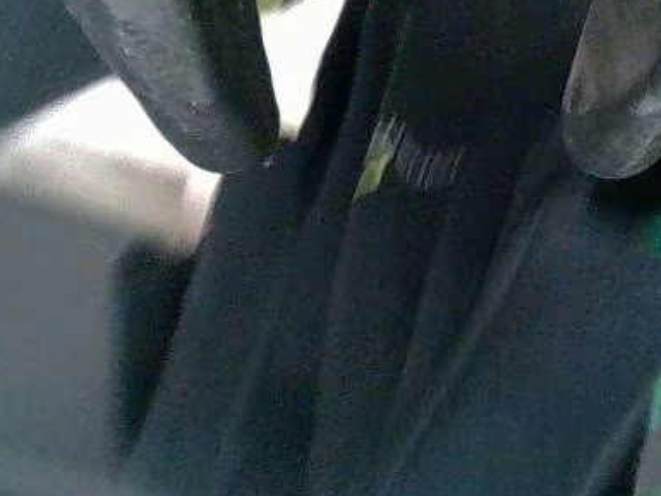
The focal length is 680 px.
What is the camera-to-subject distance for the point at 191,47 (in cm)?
7.0

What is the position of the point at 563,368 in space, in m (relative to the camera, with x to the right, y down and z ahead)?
(0.040, 0.021, 0.116)

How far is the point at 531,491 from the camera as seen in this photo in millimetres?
113

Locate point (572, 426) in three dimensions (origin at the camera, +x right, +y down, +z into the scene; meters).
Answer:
(0.040, 0.030, 0.112)

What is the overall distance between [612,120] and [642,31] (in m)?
0.01

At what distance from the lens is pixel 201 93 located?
0.251 feet

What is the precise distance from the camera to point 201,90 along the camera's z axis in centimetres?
7.6

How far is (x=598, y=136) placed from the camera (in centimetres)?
8.3

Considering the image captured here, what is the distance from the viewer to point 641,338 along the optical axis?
0.11 metres

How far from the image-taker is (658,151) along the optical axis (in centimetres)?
8.2

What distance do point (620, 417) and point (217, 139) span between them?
7.9 centimetres

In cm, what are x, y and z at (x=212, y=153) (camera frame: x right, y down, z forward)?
(-1.5, -1.2, 8.9)

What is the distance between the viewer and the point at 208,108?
3.11 inches

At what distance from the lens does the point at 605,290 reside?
11.6 centimetres
